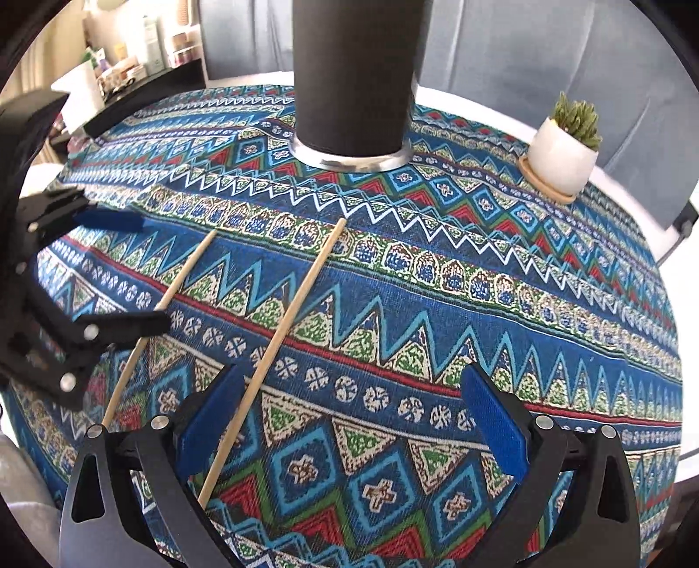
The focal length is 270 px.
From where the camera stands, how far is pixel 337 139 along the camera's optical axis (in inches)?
7.40

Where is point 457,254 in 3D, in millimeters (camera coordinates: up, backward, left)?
(23, -161, -69)

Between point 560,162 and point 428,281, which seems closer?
point 428,281

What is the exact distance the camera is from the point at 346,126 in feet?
0.579

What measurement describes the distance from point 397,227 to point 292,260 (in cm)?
7.0

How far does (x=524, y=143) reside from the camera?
279 mm

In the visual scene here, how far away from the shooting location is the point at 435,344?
0.129 m

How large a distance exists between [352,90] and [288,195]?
9.1 centimetres

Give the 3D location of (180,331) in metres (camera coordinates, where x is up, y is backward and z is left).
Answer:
(-0.022, -0.125, 0.091)

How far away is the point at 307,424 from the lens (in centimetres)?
10.6

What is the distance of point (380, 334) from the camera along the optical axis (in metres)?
0.131

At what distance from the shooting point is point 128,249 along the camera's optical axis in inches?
6.06

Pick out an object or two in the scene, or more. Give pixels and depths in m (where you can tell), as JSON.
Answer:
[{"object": "tall black utensil holder", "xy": [354, 74], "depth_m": 0.140}, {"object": "chopsticks", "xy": [177, 282], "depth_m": 0.141}, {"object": "succulent", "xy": [564, 153]}]

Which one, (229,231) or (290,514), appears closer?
(290,514)

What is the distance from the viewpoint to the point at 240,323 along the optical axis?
0.130m

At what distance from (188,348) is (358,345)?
88mm

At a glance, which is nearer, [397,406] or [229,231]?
[397,406]
